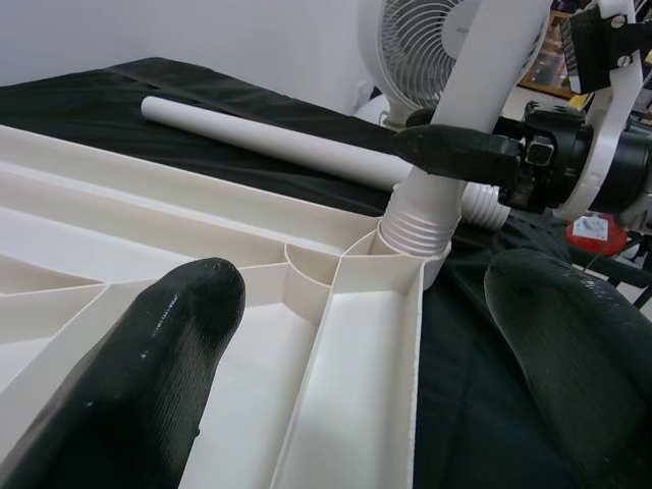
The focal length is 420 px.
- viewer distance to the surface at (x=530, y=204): 23.9 cm
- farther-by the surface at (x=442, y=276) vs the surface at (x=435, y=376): 7.7 cm
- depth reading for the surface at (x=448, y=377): 22.1 cm
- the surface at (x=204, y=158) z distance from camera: 37.1 cm
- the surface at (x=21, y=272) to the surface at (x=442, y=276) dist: 26.1 cm
